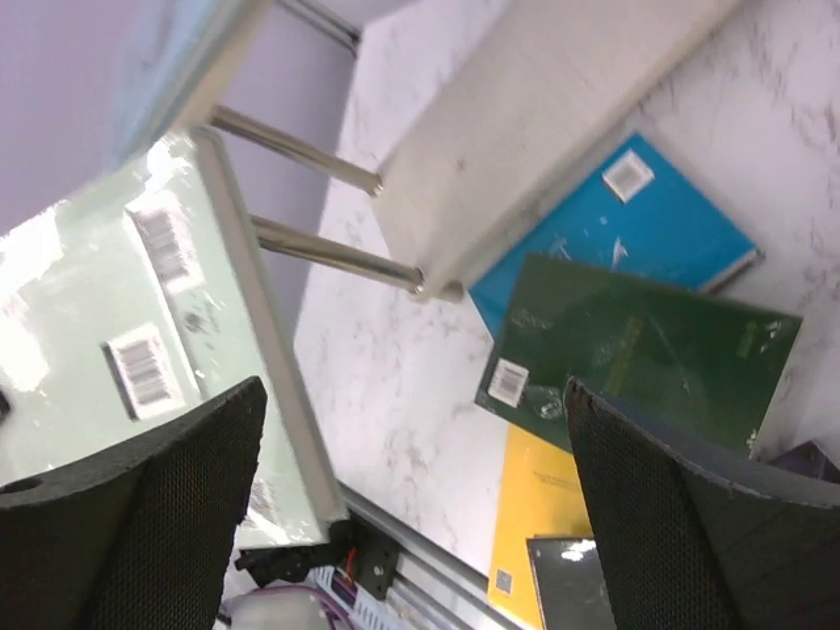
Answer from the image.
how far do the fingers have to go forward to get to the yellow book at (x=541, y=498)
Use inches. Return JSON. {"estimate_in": 3.6}
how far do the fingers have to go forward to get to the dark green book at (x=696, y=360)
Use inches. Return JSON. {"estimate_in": 5.0}
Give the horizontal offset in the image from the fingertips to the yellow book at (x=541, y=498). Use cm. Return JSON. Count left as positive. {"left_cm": -11.4}
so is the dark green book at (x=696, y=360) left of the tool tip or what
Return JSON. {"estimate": false}
